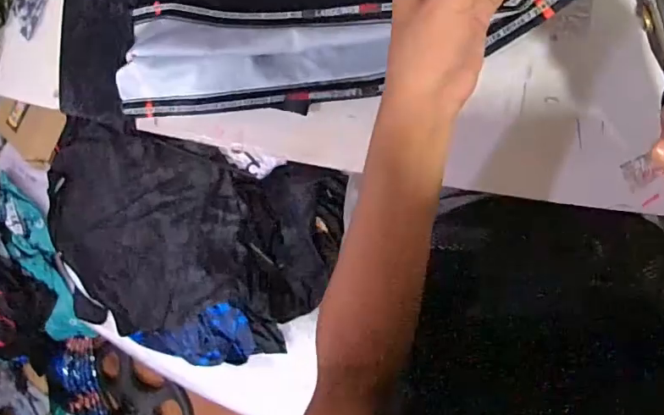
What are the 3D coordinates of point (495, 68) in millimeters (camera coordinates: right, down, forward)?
(137, -116, 412)

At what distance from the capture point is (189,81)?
48.6cm

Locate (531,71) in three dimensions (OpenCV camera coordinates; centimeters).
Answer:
(16.6, -11.2, 40.2)

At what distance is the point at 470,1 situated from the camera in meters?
0.265

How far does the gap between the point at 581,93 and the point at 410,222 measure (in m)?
0.191

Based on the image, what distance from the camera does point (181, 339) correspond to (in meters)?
1.341

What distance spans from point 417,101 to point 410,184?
2.30 inches

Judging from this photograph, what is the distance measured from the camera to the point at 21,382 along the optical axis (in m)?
1.582

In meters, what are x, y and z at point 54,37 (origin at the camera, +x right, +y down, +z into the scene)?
(-0.353, -0.186, 0.555)

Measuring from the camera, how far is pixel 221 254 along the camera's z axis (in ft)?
4.169

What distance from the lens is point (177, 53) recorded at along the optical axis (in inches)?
18.77

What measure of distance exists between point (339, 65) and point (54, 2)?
1.292 ft

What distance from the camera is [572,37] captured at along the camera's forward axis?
1.260 feet

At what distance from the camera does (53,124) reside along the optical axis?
1311 millimetres

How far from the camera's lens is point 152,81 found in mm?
499
